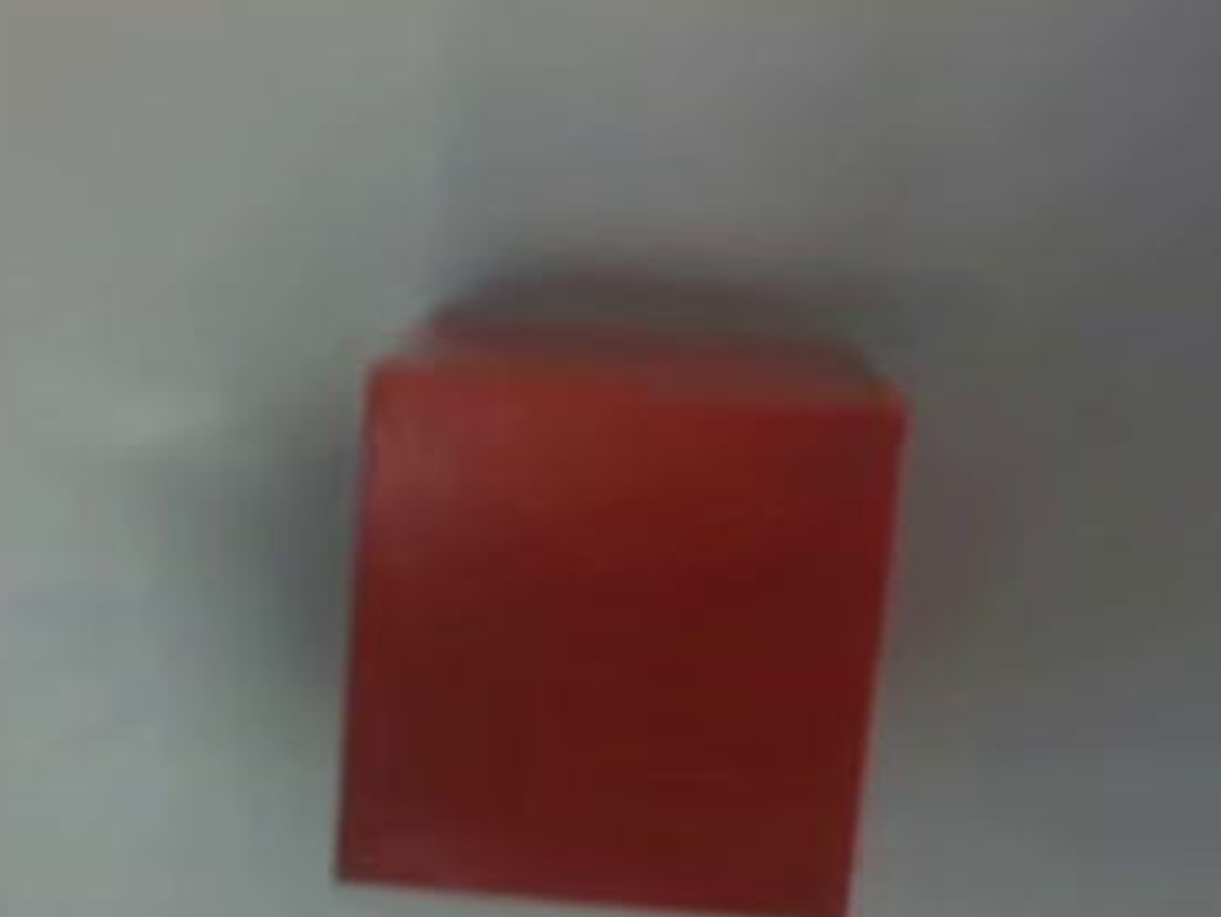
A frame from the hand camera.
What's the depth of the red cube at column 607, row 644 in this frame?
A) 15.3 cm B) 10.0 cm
A
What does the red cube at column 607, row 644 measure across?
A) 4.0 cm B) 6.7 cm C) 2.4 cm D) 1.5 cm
A
